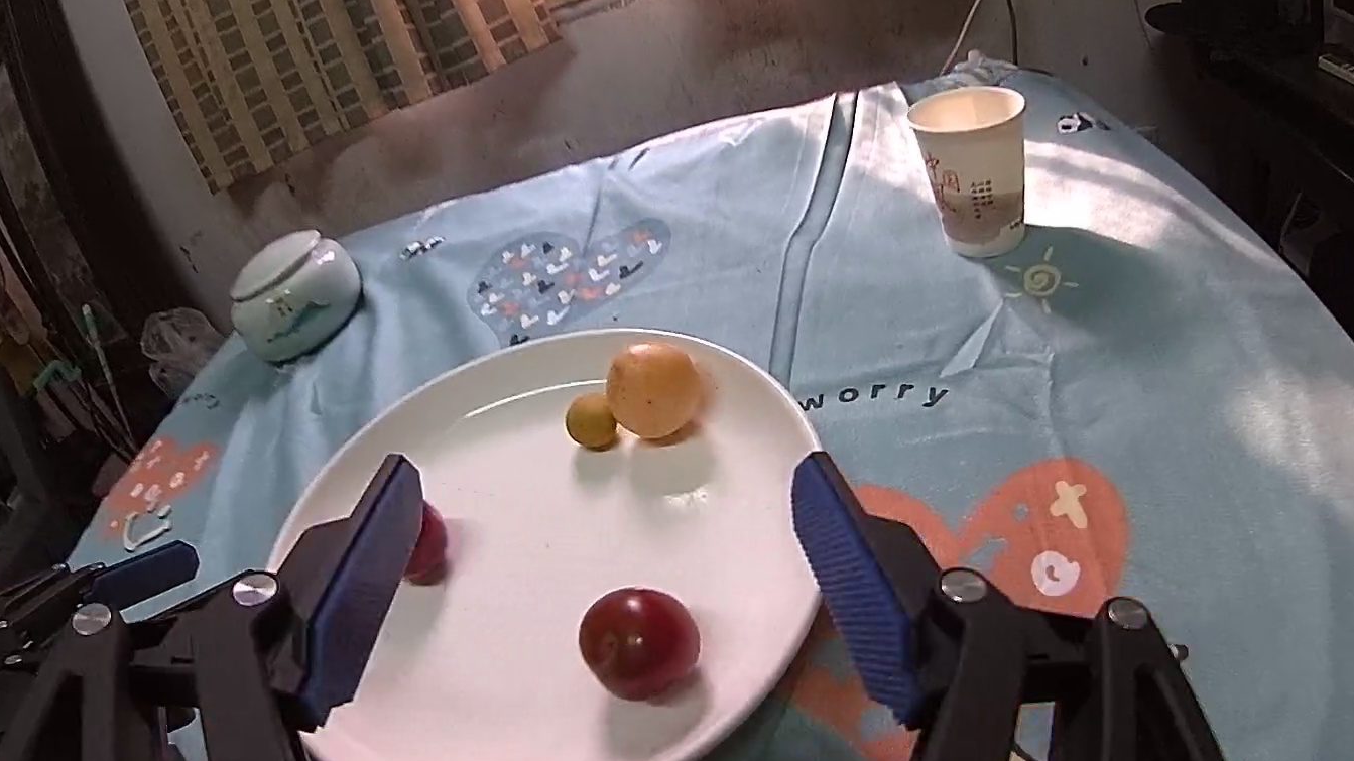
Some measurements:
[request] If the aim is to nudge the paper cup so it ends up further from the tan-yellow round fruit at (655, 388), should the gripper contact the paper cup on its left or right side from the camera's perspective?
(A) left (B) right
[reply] A
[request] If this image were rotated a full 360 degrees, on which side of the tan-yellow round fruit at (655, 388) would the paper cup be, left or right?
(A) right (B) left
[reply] A
